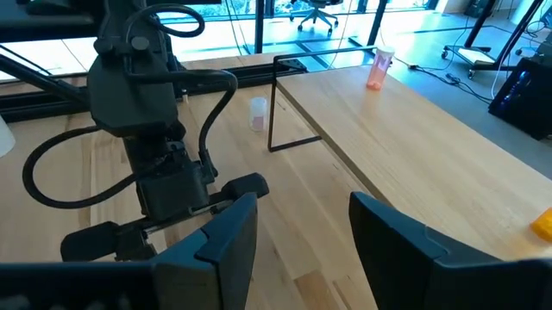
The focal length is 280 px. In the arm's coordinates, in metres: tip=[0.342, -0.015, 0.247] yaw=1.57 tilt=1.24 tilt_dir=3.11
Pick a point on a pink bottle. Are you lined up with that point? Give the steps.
Pink bottle: at (384, 51)
Where the gripper would land if lowered straight down: below the image
Gap right in the image ≈ 0.134 m
Gap up in the image ≈ 0.319 m
Image right, in the arm's axes = (cos(yaw), sin(yaw)) = (cos(1.57), sin(1.57)) = (0.001, 1.000)
Image up, in the arm's axes = (-sin(yaw), cos(yaw)) = (-1.000, 0.001)
Move = gap right × image right + gap up × image up = 0.134 × (0.001, 1.000) + 0.319 × (-1.000, 0.001) = (-0.319, 0.134) m
Goal = tip + move = (0.342, -0.015) + (-0.319, 0.134) = (0.023, 0.119) m
Distance to move = √((-0.319)² + 0.134²) = 0.346 m
Lined up (within 0.02 m)? 0.346 ≥ 0.02, so no
